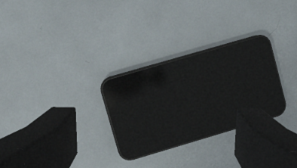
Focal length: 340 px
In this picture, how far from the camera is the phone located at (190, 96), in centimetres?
Approximately 29.5 centimetres
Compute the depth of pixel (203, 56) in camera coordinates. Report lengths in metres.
Approximately 0.292 metres
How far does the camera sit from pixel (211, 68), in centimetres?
Approximately 29.3 centimetres
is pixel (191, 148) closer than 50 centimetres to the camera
Yes
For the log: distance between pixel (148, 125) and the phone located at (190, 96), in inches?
Approximately 1.8 inches
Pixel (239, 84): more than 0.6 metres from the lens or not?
No
